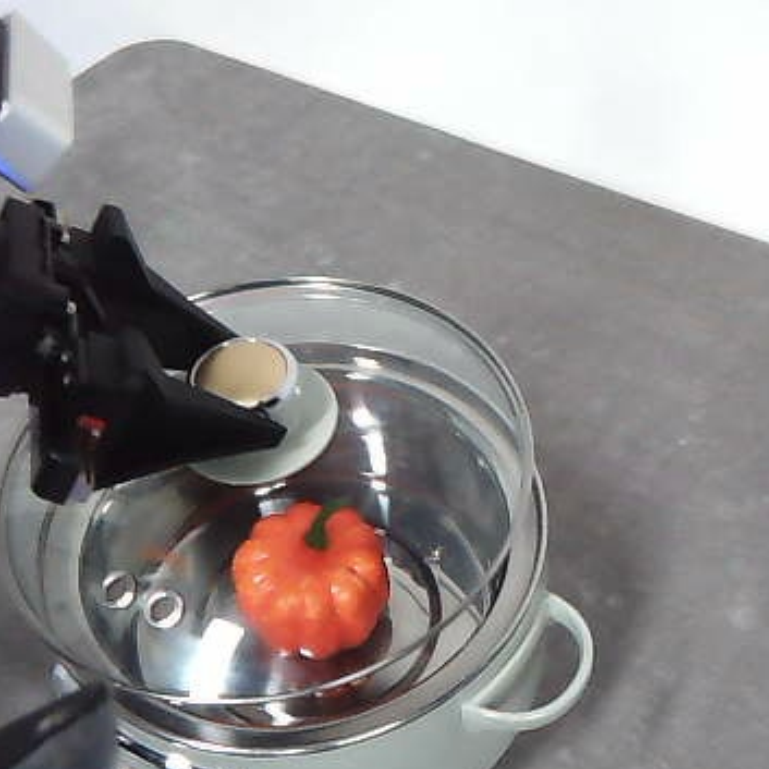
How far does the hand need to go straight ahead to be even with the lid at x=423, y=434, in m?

Roughly 0.391 m ahead of the tips.

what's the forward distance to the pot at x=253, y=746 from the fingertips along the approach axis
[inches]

8.8 in or so.

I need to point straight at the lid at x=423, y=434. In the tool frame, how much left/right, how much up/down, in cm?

Move the gripper 1.9 cm left and 7.5 cm down.

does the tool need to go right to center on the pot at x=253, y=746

No.

